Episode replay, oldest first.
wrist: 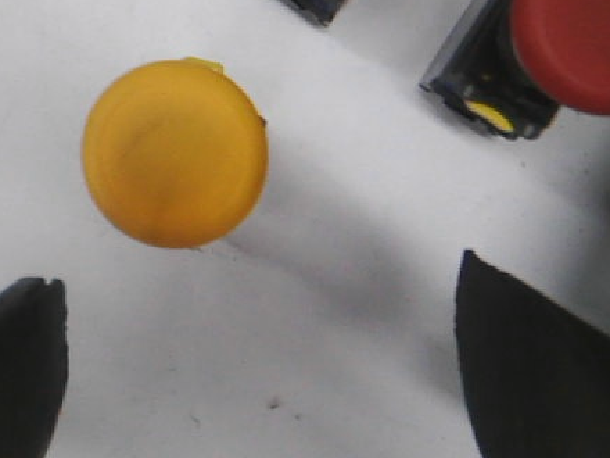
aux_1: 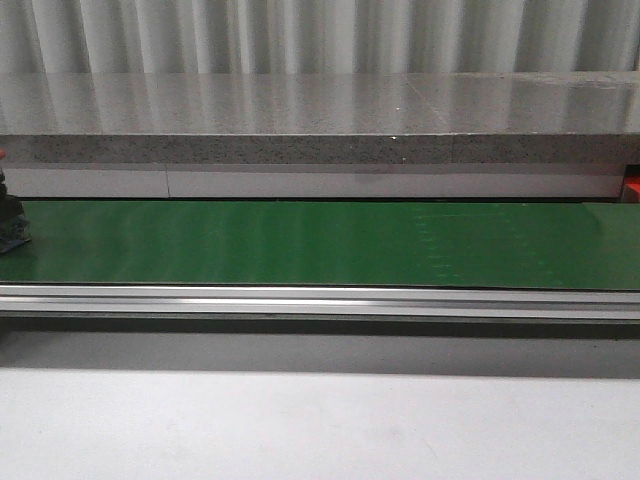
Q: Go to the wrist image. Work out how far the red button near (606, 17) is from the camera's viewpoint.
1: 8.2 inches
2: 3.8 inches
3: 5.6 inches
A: 3
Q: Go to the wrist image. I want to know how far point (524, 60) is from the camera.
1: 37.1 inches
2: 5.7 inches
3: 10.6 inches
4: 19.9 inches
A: 2
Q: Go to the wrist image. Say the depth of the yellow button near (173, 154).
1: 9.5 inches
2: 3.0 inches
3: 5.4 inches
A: 3
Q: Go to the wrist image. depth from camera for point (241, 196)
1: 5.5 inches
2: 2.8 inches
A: 1
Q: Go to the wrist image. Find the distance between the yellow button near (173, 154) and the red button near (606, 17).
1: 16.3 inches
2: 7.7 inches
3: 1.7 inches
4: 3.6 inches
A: 4
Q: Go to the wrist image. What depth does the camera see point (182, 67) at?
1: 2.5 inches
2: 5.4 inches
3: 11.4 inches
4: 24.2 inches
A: 2
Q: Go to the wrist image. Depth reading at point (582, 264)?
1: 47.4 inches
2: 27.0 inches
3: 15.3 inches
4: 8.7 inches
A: 4
